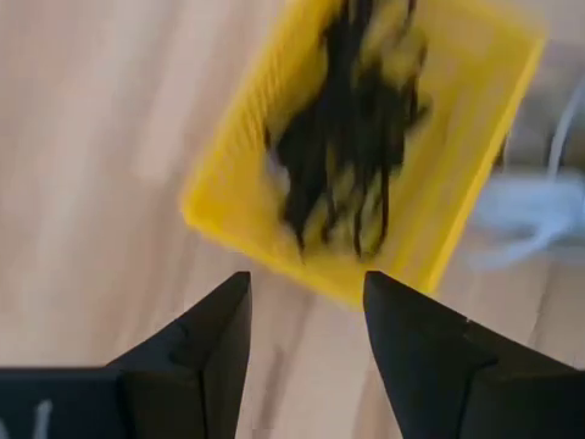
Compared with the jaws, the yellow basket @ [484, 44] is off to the right.
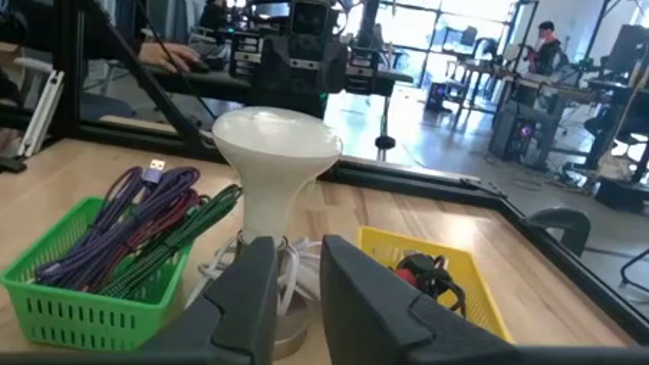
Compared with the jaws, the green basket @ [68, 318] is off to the left.
